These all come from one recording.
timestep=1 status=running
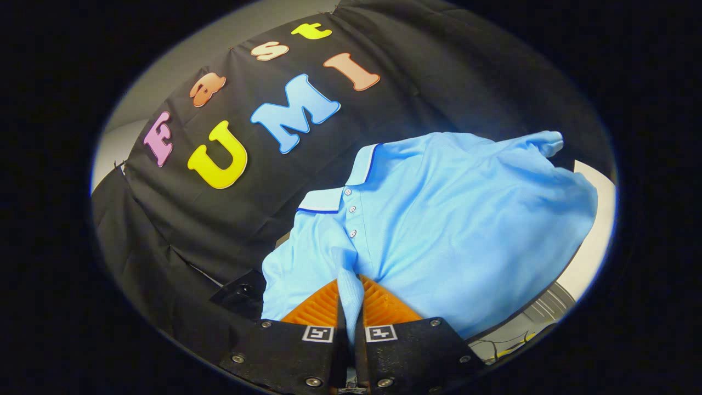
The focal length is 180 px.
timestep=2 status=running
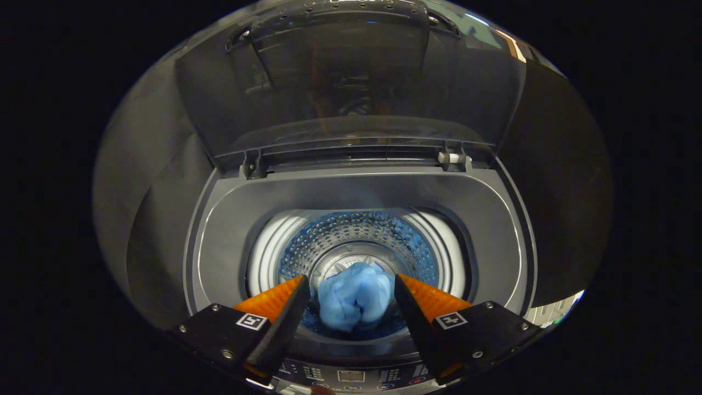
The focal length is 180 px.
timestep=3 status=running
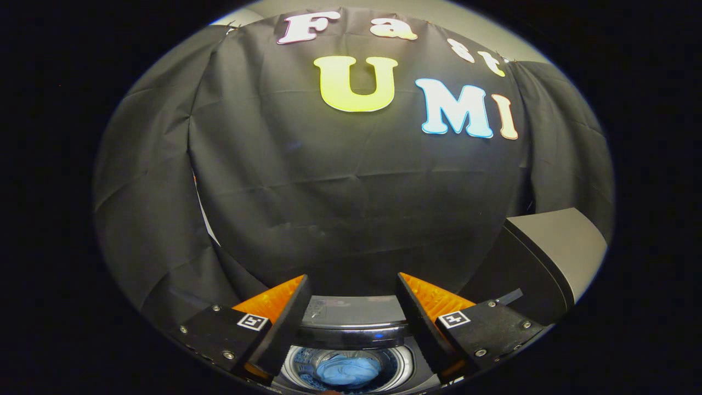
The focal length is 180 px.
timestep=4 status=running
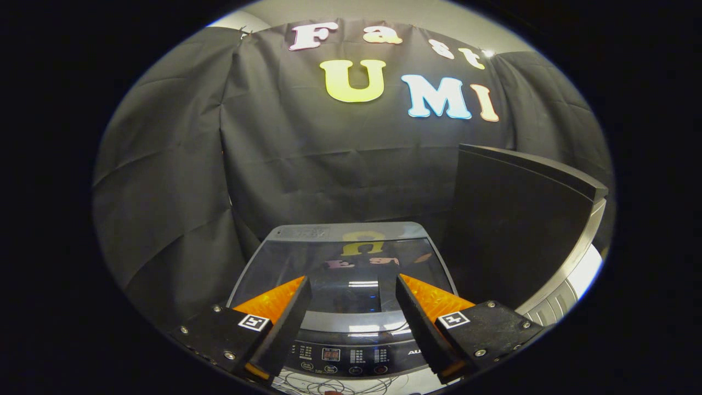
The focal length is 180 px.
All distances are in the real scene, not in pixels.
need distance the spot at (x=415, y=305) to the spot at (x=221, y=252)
~0.744 metres
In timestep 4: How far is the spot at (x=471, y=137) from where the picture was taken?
~0.763 metres
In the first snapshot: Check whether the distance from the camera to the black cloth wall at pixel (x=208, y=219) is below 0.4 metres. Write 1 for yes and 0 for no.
0
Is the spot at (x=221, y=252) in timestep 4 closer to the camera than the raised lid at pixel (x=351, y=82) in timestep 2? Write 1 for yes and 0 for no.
0
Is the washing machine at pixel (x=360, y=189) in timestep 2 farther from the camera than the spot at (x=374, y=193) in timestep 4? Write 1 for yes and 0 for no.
0
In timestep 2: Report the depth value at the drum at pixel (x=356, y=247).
~0.209 metres
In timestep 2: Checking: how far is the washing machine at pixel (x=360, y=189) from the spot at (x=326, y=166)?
~0.047 metres
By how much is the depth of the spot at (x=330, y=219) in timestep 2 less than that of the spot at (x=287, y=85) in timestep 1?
0.389 metres
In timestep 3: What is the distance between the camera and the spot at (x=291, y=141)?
~0.546 metres
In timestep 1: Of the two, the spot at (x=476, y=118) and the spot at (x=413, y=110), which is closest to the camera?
The spot at (x=476, y=118)
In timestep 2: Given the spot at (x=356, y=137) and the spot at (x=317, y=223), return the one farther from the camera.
The spot at (x=317, y=223)
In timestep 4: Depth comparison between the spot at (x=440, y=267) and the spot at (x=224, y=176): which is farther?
The spot at (x=224, y=176)
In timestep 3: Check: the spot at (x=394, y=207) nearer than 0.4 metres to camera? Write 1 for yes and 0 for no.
0
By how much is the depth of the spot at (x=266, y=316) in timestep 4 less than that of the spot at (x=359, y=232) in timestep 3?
0.655 metres
